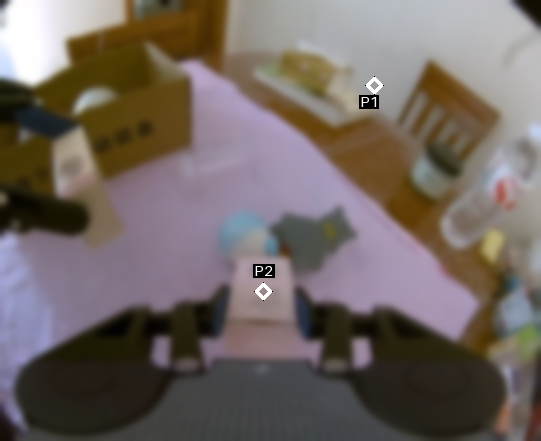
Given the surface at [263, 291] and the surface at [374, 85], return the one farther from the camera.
The surface at [374, 85] is the farther one.

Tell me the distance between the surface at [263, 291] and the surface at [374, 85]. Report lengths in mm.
roughly 1329mm

